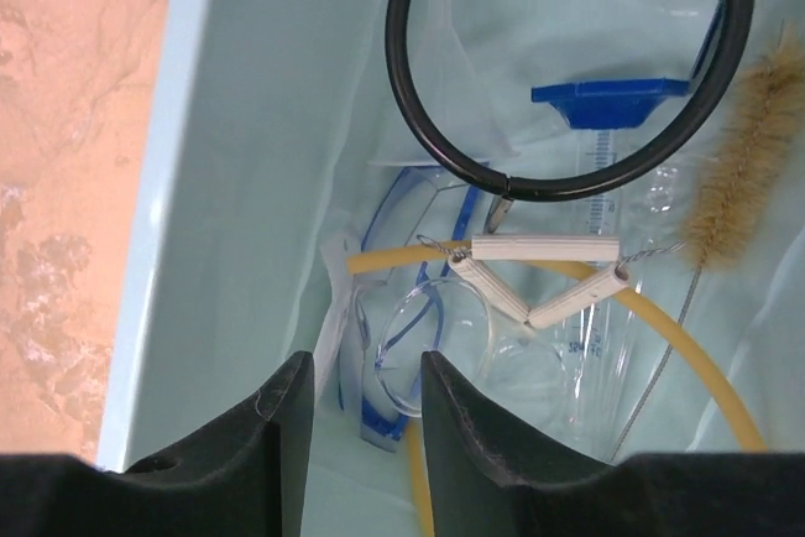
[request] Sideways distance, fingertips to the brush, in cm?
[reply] 15.8 centimetres right
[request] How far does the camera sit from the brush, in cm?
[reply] around 20.5 centimetres
